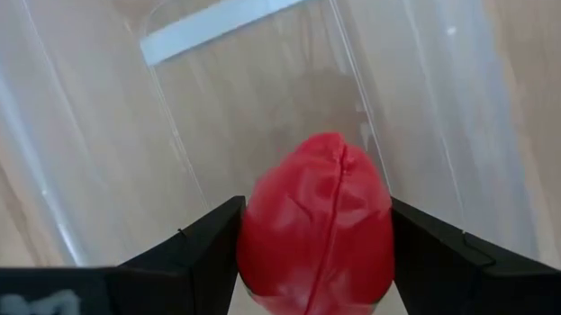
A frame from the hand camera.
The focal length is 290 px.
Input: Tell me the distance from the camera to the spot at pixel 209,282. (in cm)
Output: 6.9
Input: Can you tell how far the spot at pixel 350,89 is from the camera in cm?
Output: 11.5
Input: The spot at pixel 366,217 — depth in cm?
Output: 7.7
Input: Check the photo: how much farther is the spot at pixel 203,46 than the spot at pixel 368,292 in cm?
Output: 4.4
